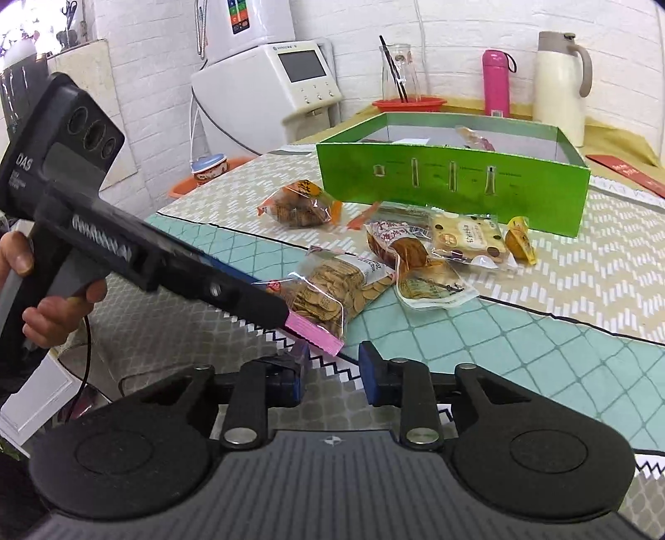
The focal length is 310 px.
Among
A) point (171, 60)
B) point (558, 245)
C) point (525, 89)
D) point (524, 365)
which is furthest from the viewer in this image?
point (171, 60)

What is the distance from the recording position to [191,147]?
102.1cm

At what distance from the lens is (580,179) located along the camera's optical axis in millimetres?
192

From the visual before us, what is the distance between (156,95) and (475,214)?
110.4cm

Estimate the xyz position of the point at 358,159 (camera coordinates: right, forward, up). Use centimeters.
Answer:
(2.5, 30.2, 11.3)

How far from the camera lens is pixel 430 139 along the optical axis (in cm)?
43.6

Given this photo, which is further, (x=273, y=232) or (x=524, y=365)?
(x=273, y=232)

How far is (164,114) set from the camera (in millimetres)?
892

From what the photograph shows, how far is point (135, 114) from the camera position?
79.9 cm

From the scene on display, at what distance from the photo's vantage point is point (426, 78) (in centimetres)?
69.2

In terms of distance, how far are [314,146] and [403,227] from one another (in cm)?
44.9

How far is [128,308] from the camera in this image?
24.5cm

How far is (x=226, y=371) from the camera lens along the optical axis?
0.17m

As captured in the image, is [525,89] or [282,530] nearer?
[282,530]

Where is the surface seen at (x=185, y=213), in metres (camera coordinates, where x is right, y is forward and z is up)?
(-0.219, 0.418, 0.084)

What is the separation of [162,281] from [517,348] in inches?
7.19

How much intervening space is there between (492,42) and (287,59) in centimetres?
53.6

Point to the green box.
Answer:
(452, 179)
